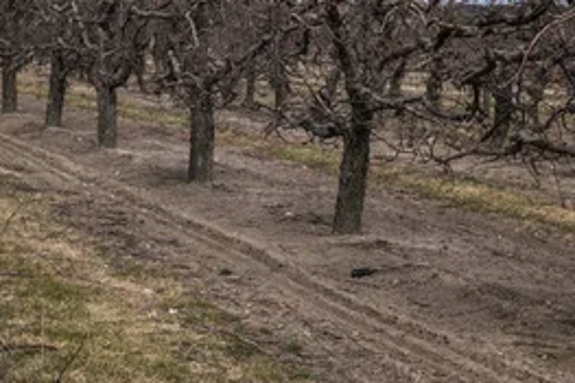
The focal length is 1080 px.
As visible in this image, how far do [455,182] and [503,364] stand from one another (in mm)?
13517

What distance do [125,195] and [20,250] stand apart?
6070mm

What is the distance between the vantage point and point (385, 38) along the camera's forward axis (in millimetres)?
16257

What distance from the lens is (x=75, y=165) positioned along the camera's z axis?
25.7 metres

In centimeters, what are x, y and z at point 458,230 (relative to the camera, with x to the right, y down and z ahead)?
(286, 67, 1858)

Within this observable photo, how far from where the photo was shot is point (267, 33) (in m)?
17.2

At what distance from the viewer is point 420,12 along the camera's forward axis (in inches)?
460

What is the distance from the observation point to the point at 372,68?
16220 mm

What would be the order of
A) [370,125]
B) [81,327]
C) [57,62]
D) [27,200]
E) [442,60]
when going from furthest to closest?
[57,62] > [27,200] > [370,125] > [442,60] > [81,327]

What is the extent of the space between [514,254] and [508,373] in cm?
597

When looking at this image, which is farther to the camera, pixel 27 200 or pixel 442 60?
pixel 27 200

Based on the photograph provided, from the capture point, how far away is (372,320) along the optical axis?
12.6 m

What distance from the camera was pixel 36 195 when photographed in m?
20.7

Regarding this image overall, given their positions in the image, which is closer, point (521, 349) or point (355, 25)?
point (521, 349)

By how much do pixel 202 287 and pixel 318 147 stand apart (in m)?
16.5

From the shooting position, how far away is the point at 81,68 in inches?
1144

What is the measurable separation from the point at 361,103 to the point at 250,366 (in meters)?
6.20

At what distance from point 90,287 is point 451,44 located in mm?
5939

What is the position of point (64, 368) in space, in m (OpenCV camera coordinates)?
(-2.01, 1.60, 9.57)

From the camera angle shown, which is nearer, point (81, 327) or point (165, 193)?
point (81, 327)

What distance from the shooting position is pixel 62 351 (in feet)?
34.0

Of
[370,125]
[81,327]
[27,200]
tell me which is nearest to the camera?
[81,327]

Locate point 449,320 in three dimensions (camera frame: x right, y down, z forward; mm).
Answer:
(1846, 1485, 12605)
